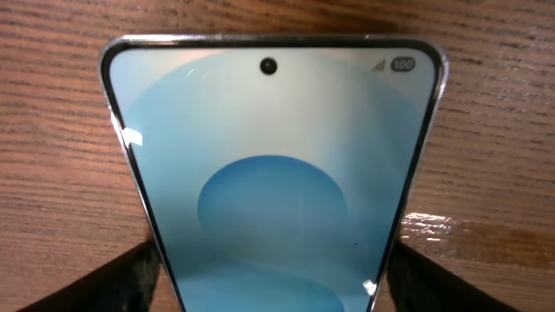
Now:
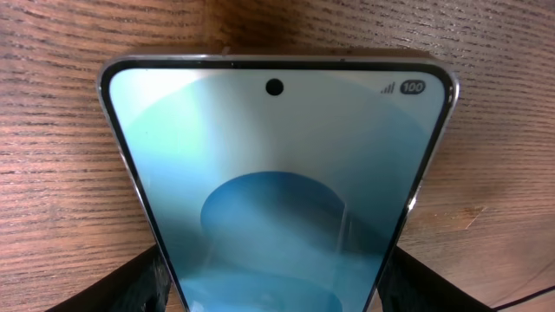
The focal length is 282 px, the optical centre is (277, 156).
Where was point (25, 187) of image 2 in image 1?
[5, 99]
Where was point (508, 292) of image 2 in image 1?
out of view
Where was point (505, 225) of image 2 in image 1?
out of view
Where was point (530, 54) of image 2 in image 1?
out of view
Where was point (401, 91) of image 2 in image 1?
moved
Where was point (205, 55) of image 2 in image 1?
moved
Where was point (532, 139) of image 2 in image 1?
out of view
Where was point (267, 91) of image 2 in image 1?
moved
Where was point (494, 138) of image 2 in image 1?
out of view
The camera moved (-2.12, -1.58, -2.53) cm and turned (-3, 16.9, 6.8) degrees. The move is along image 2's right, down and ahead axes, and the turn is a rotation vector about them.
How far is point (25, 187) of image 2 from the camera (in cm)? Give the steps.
In image 1: (5, 99)
Lens distortion: small
With the camera's turn undone = (5, 99) rotated by (3, -16.9, -6.8) degrees = (-245, 107)
Parallax in x = -245 - 25 = -270 px
Pixels from centre = -245 - 277 = -522 px
Depth = (focal length · move right - pixels from centre · move ahead) / parallax = (282 · (-2.12) - (-522) · (-2.53)) / (-270) = (-597.84 - 1320.66) / (-270) = -1918.5 / (-270) = 7.1 cm
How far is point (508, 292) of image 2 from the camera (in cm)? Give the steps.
In image 1: out of view, so can't triangulate
Depth ≈ 27.1 cm
